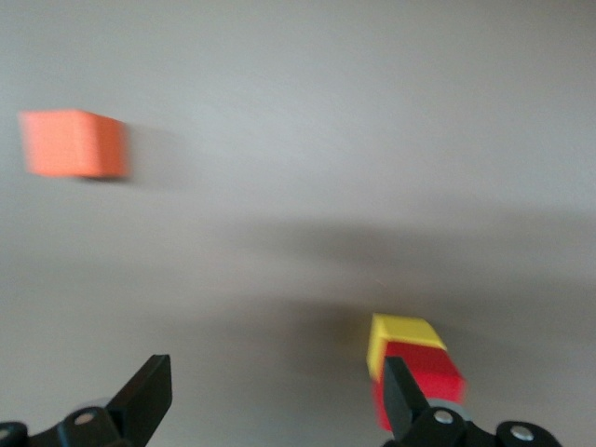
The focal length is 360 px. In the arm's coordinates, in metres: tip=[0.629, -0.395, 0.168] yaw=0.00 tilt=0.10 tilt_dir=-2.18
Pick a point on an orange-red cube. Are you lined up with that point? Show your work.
Orange-red cube: pixel (67, 143)
Spot straight below the gripper: (300, 261)
Offset right in the image ≈ -0.184 m
Offset up in the image ≈ 0.109 m
Image right, in the arm's axes = (cos(yaw), sin(yaw)) = (cos(0.00), sin(0.00)) = (1.000, 0.000)
Image up, in the arm's axes = (-sin(yaw), cos(yaw)) = (0.000, 1.000)
Move = offset right × image right + offset up × image up = -0.184 × (1.000, 0.000) + 0.109 × (0.000, 1.000) = (-0.184, 0.109) m
New position = tip + move = (0.629, -0.395) + (-0.184, 0.109) = (0.445, -0.286) m
Distance to move = √((-0.184)² + 0.109²) = 0.214 m
Lined up (within 0.02 m)? 0.214 ≥ 0.02, so no
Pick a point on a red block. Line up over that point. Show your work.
Red block: pixel (440, 381)
Spot straight below the gripper: (300, 261)
Offset right in the image ≈ 0.102 m
Offset up in the image ≈ -0.062 m
Image right, in the arm's axes = (cos(yaw), sin(yaw)) = (cos(0.00), sin(0.00)) = (1.000, 0.000)
Image up, in the arm's axes = (-sin(yaw), cos(yaw)) = (0.000, 1.000)
Move = offset right × image right + offset up × image up = 0.102 × (1.000, 0.000) + (-0.062) × (0.000, 1.000) = (0.102, -0.062) m
New position = tip + move = (0.629, -0.395) + (0.102, -0.062) = (0.731, -0.457) m
Distance to move = √(0.102² + (-0.062)²) = 0.119 m
Lined up already (within 0.02 m)? 0.119 ≥ 0.02, so no
